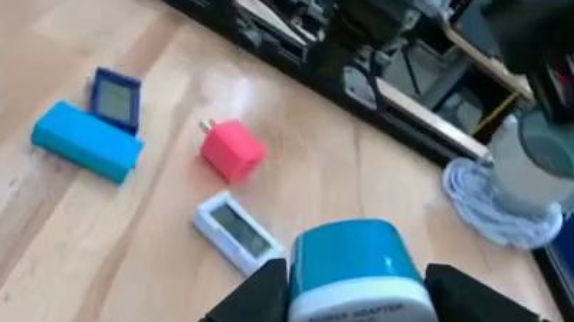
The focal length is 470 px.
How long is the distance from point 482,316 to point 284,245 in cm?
29.5

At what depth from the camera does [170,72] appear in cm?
45.1

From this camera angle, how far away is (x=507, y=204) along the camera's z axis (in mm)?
562

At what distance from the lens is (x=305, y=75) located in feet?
1.932

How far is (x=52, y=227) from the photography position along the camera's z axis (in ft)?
0.881

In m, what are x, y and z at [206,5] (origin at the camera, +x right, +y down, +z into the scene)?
(-0.091, -0.178, 0.553)

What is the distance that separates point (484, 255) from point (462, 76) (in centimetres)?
207.7

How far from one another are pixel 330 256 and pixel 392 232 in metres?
0.018

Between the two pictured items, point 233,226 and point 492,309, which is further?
point 233,226

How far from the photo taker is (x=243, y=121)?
1.506ft

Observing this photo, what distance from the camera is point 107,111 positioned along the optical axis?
1.130 ft

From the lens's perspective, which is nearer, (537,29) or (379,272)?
(379,272)

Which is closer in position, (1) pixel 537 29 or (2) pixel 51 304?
(1) pixel 537 29

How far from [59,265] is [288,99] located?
34.0 cm

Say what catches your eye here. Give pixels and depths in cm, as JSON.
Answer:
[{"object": "blue-and-white plug adapter", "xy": [361, 309], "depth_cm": 8.0}]

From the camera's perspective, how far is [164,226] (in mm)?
313

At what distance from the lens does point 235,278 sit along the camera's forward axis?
31.1 centimetres

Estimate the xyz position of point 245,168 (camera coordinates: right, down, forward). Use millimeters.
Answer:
(-33, 7, 377)
